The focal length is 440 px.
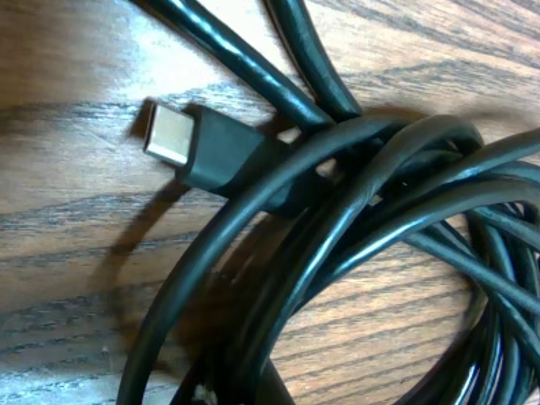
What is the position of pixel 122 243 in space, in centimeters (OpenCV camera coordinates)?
(-2.5, 0.7, 7.4)

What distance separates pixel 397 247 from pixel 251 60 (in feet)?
0.20

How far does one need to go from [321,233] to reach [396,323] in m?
0.06

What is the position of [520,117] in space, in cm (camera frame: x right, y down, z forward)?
(5.9, -2.0, 10.9)

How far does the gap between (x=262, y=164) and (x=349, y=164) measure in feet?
0.06

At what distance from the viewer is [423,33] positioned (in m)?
0.09

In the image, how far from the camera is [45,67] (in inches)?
2.31

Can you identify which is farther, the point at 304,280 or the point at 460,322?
the point at 460,322

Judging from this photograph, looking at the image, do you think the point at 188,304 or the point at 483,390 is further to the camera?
the point at 483,390

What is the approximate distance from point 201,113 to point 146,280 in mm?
32

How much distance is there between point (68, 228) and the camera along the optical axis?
0.07 m

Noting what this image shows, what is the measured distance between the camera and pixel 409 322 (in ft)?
0.40

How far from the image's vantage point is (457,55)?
92 millimetres

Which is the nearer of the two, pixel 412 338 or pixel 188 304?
pixel 188 304

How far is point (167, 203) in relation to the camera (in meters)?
0.07

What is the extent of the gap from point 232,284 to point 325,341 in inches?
1.39

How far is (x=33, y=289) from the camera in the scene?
0.229ft

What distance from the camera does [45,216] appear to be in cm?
6.6

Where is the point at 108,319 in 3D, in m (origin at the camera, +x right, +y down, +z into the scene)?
(-0.030, 0.021, 0.079)

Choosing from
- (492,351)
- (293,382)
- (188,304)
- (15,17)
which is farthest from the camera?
(492,351)

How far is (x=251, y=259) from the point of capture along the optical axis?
0.09m

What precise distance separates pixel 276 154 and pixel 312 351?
57 millimetres

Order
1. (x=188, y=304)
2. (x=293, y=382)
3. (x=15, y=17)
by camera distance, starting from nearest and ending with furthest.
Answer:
(x=15, y=17), (x=188, y=304), (x=293, y=382)
